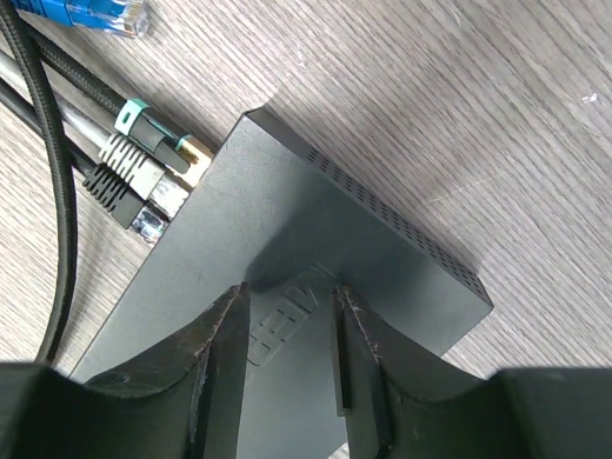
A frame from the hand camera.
<question>For this photo, is point x=152, y=379 or the blue plug seen at x=98, y=6 closer to the camera?</question>
<answer>point x=152, y=379</answer>
<question>Distance of point x=187, y=226 from the lens, in cm?</question>
<answer>14.9</answer>
<question>Depth estimate for point x=154, y=252, please. Report lengths in cm.</question>
<answer>15.4</answer>
<question>Estimate the distance between the camera and point x=423, y=59. Report lengths in cm.</question>
<answer>14.8</answer>
<question>What's the depth of point x=291, y=71 in this frame, in cm?</question>
<answer>15.4</answer>
<question>Distance of point x=290, y=244 from camera < 30cm? Return a boolean.</question>
<answer>True</answer>
<question>How far is point x=583, y=314 from me, looking through this camera, in cm?</question>
<answer>16.9</answer>
